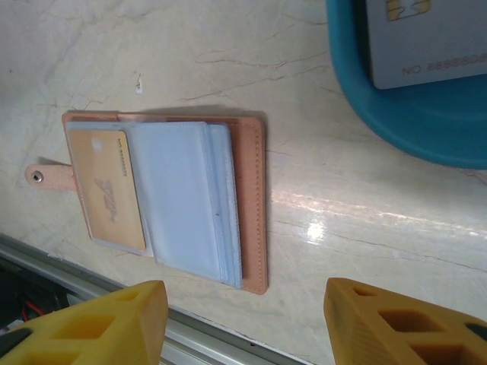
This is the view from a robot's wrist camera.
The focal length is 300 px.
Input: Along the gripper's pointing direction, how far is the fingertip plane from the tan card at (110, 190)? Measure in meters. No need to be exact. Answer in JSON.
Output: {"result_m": 0.12}
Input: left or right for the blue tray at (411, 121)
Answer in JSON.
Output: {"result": "right"}
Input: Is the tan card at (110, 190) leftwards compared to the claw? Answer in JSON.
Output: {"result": true}
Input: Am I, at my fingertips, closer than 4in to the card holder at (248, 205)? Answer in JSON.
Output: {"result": true}
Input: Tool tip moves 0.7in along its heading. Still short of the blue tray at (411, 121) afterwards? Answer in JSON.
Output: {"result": true}
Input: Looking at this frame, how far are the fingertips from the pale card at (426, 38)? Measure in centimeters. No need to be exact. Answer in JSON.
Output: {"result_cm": 10}
